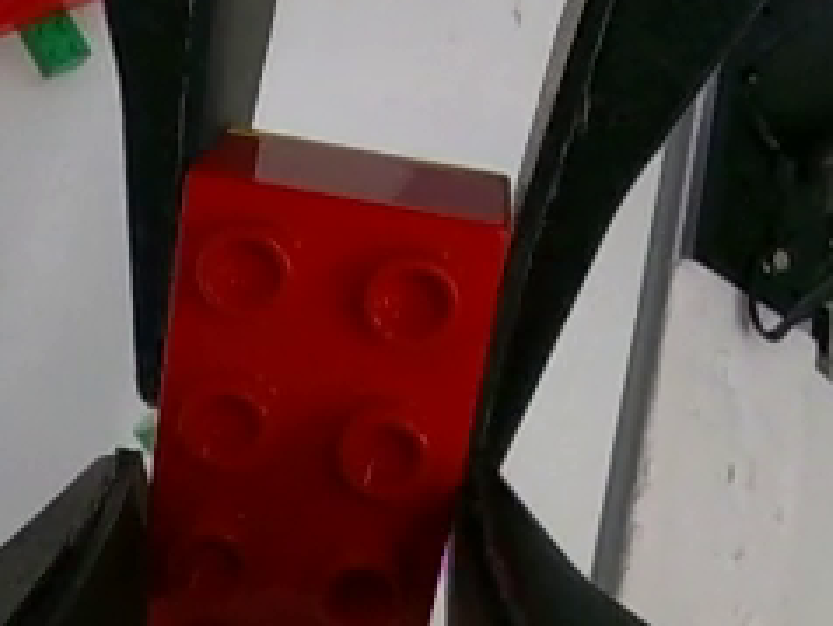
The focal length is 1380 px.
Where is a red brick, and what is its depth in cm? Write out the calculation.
Location: (320, 445)
Opposite edges: (162, 419), (461, 476)
Span in pixels = √((461 - 162)² + (476 - 419)²) = 304 px
Real span ≈ 3.0 cm
Depth = focal length · real span / span in pixels = 1380 · 3.0 / 304 = 13.6 cm
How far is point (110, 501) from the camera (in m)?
0.13
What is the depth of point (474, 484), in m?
0.14
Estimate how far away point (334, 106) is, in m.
0.52
